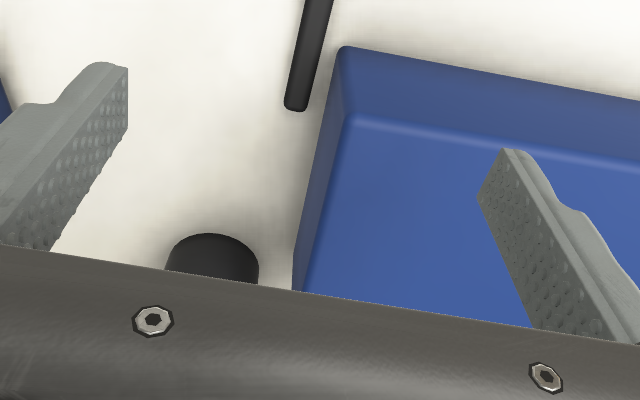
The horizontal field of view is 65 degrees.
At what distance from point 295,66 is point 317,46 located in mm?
18

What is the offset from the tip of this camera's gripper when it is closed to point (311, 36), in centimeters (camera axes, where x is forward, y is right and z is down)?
(14.3, -0.4, -7.7)

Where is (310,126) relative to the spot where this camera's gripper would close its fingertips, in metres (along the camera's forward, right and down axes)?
(0.193, -0.006, -0.032)

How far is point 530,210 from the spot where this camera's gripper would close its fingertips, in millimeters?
63

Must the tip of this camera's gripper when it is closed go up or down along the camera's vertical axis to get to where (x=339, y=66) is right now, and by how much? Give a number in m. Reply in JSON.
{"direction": "up", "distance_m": 0.058}

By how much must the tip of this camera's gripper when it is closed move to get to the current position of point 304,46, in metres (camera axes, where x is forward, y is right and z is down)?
(0.146, -0.008, -0.072)

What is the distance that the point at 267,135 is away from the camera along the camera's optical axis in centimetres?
34.8

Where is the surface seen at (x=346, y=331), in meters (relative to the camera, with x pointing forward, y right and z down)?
(0.064, 0.003, 0.017)

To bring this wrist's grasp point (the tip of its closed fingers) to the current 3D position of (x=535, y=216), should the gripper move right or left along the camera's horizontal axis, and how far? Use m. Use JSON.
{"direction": "right", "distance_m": 0.056}

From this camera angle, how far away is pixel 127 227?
396 mm

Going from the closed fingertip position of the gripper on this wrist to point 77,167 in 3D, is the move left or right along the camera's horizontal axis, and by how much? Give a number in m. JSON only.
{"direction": "left", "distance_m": 0.053}

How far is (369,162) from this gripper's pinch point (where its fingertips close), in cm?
9.6

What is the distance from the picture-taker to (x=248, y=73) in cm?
32.1

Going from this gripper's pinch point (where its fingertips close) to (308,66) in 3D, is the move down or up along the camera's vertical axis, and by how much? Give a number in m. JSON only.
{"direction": "up", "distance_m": 0.063}

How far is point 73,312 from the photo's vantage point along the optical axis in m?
0.06

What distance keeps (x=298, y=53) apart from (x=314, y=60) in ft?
0.04

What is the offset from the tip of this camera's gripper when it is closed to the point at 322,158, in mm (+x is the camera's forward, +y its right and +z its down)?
(146, 2, -6)

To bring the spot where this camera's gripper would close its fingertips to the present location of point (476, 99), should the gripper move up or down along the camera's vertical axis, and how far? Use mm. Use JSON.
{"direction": "up", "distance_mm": 36}

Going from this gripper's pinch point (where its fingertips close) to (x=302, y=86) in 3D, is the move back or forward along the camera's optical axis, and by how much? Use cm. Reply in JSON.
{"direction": "forward", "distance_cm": 16.1}

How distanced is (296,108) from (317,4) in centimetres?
6.6
